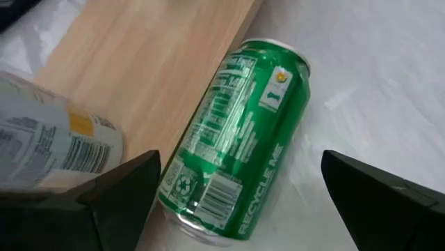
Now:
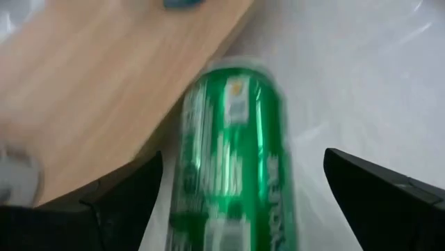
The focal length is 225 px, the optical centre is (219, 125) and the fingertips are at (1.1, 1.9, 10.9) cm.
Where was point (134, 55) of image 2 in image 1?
[174, 33]
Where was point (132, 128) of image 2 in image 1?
[187, 93]
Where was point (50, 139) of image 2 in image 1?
[122, 109]
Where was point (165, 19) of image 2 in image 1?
out of view
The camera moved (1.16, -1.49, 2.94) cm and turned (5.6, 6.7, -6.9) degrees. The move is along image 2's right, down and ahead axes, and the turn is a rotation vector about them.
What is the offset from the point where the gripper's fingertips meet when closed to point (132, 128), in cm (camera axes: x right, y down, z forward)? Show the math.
In image 1: (187, 93)
Lens distortion: small
Corrected for the turn = (187, 93) rotated by (-5.6, -6.7, 6.9) degrees = (163, 109)
Disparity in x = 163 − 132 = 31 px
Pixels from centre = 163 − 219 = -56 px
Depth = (focal length × move right − pixels from centre × move ahead) / disparity = (225 × 1.16 − (-56) × 2.94) / 31 = (261 − (-164.64)) / 31 = 425.64 / 31 = 13.7 cm
Right of the camera = (x − centre x) × depth / focal length = (132 − 219) × 13.7 / 225 = -5.3 cm
Down from the camera = (y − centre y) × depth / focal length = (128 − 125) × 13.7 / 225 = 0.2 cm
Offset = (right, down, depth) − fingertips = (-5.3, 0.2, 13.7) − (1.1, 1.9, 10.9) = (-6.4, -1.7, 2.8) cm
Between the fingers? no
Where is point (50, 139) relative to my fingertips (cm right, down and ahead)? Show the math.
In image 1: (122, 109)
Lens distortion: small
Corrected for the turn = (122, 109) rotated by (-5.6, -6.7, 6.9) degrees = (91, 117)
Disparity in x = 91 − 50 = 41 px
Pixels from centre = 91 − 219 = -128 px
Depth = (focal length × move right − pixels from centre × move ahead) / disparity = (225 × 1.16 − (-128) × 2.94) / 41 = (261 − (-376.32)) / 41 = 637.32 / 41 = 15.5 cm
Right of the camera ≈ -11.9 cm
Down from the camera ≈ 1.0 cm
Offset = (right, down, depth) − fingertips = (-11.9, 1.0, 15.5) − (1.1, 1.9, 10.9) = (-13.0, -0.9, 4.6) cm
Between the fingers? no
